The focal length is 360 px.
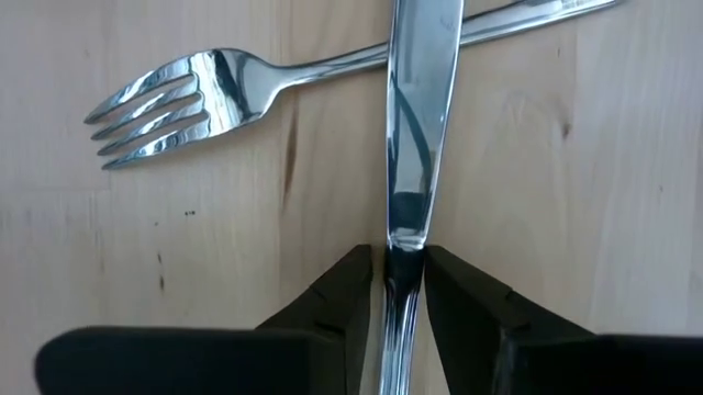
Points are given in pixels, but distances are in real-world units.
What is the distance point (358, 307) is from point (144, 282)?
0.064 metres

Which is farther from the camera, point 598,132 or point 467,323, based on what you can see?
point 598,132

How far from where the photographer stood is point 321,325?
0.198 ft

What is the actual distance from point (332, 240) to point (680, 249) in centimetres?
11.7

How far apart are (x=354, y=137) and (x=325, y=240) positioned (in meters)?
0.030

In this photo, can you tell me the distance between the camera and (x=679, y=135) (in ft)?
0.380

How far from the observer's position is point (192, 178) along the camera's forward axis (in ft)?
0.322

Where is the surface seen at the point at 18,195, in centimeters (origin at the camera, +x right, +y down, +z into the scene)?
(-9.1, -0.2, 9.5)

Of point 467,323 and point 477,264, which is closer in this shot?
point 467,323

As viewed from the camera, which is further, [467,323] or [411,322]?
[411,322]

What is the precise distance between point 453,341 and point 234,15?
0.336 ft

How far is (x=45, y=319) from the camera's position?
0.097m

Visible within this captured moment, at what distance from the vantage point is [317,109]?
98 mm

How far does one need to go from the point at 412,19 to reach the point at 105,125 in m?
0.087

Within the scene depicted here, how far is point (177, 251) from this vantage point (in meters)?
0.100

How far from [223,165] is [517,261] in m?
0.093

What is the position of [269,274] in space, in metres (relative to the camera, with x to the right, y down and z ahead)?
(-0.024, 0.021, 0.102)

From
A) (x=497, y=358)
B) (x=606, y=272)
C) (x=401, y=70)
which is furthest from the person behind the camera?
(x=606, y=272)

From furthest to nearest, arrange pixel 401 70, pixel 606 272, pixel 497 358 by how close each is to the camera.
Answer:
pixel 606 272 → pixel 401 70 → pixel 497 358

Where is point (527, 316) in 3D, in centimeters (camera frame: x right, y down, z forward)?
(3.1, 2.1, 6.3)

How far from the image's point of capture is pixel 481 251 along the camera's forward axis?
0.110m

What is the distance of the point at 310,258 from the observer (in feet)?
0.332

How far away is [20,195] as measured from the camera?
95mm
